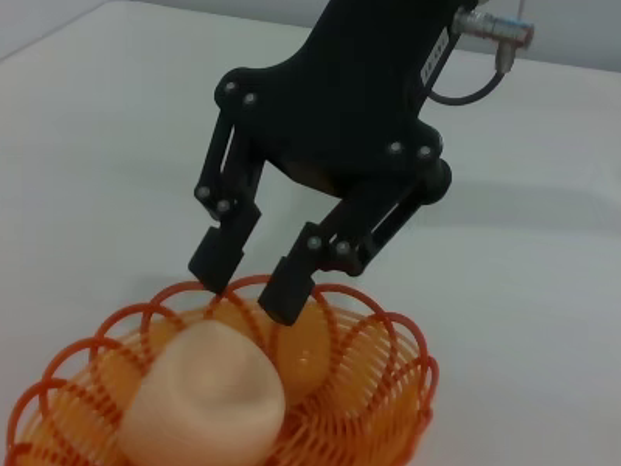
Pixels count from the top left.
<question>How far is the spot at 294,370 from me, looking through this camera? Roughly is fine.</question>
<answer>Its depth is about 40 centimeters.</answer>
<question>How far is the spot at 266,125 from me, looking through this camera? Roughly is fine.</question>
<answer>Its depth is about 34 centimeters.</answer>
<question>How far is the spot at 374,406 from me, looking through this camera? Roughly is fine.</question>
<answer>Its depth is about 39 centimeters.</answer>
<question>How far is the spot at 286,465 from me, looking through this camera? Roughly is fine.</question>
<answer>Its depth is about 36 centimeters.</answer>
